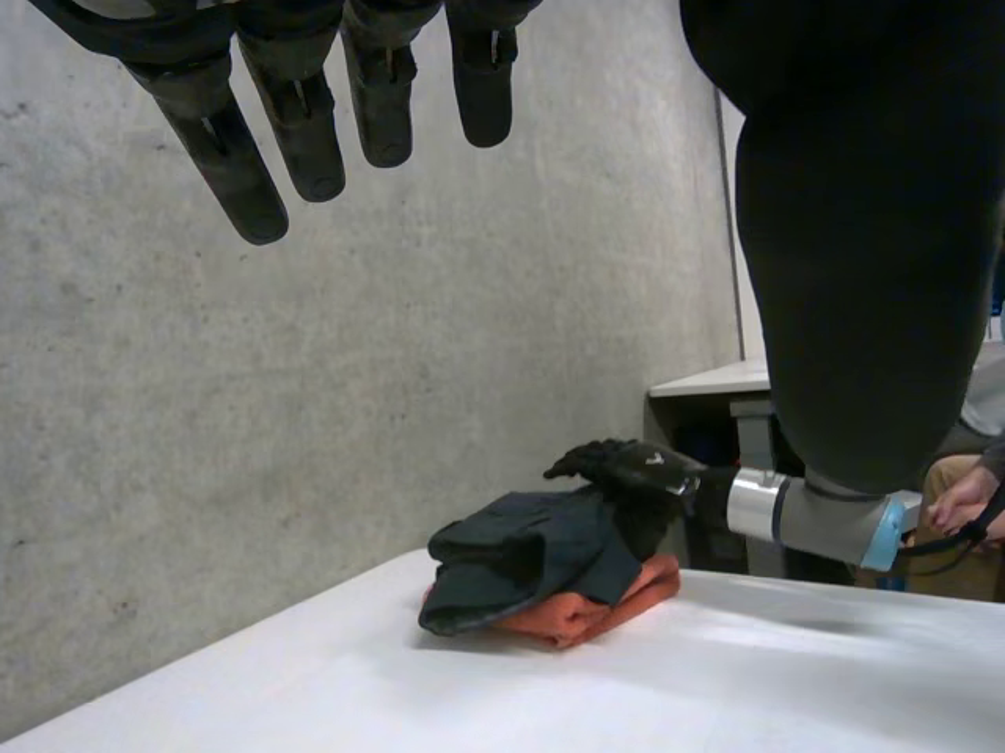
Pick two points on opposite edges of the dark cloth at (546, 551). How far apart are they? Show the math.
Real size ≈ 24.3 cm
Endpoints: (437, 572), (664, 530)
Size in the image = sqrt((664 - 437)^2 + (572 - 530)^2) = 231 px
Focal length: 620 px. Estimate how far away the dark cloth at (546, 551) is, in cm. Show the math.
Distance from the camera = focal length * real size / size in the image = 620 * 24.3 / 231 = 65.2 cm
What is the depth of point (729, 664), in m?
0.511
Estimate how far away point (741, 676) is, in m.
0.491
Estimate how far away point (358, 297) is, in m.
0.909
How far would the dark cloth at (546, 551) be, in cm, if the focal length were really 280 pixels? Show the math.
Distance from the camera = focal length * real size / size in the image = 280 * 24.3 / 231 = 29.5 cm
